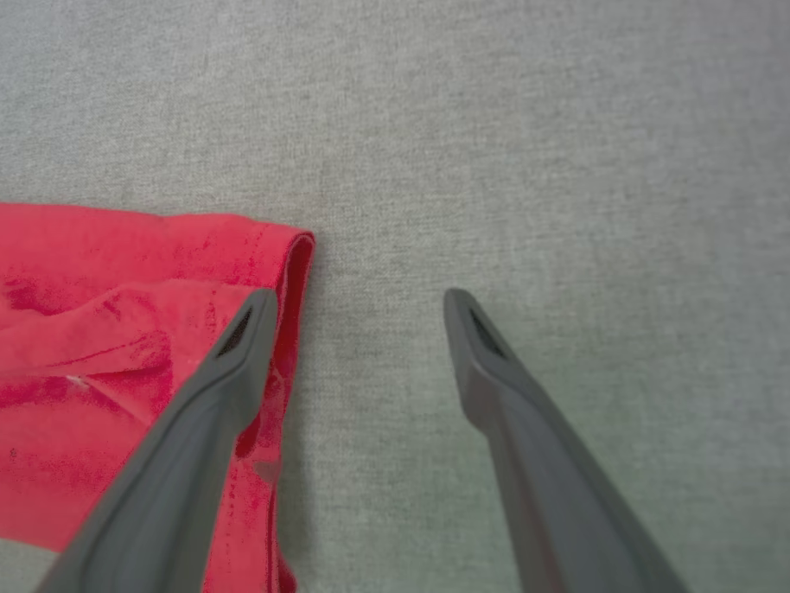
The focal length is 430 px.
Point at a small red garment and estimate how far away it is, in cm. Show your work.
Pixel: (15, 323)
Edges: (40, 545), (59, 206)
Apparent span = sqrt((59 - 40)^2 + (545 - 206)^2) = 340 px
True span: about 12.9 cm
Distance from the camera = focal length * true span / apparent span = 430 * 12.9 / 340 = 16.3 cm
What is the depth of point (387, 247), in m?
0.143
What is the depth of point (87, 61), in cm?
20.2
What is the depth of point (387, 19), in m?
0.165
